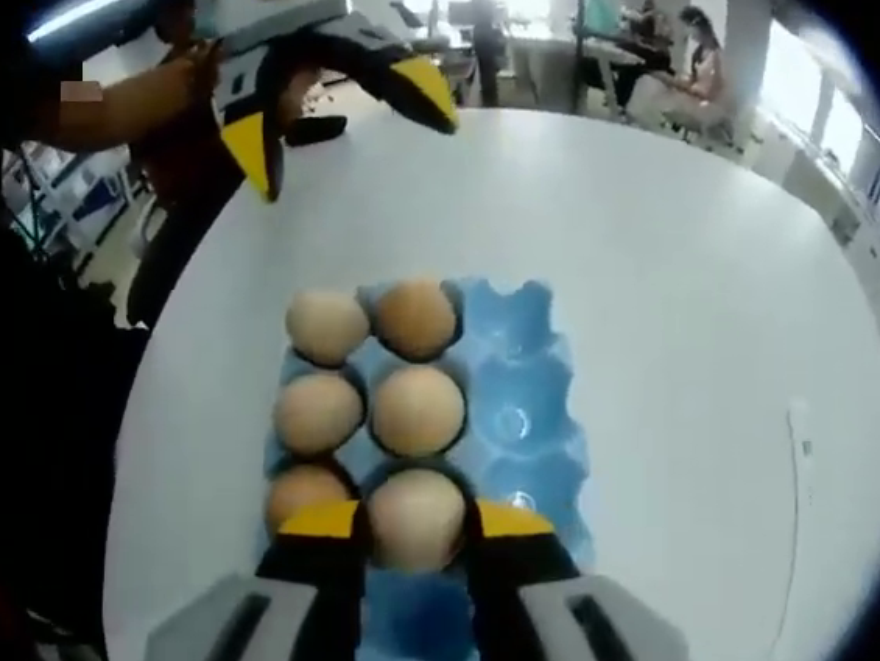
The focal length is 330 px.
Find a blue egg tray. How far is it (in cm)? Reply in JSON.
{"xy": [517, 452], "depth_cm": 13.1}
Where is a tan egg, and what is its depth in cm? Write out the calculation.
Location: (418, 409)
Endpoints: (371, 411), (464, 411)
Apparent size = 464 − 371 = 93 px
Actual size ≈ 3.8 cm
Distance = focal length × actual size ÷ apparent size = 330 × 3.8 ÷ 93 = 13.5 cm
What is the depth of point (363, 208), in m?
0.273
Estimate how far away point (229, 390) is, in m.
0.196
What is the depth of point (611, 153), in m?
0.292
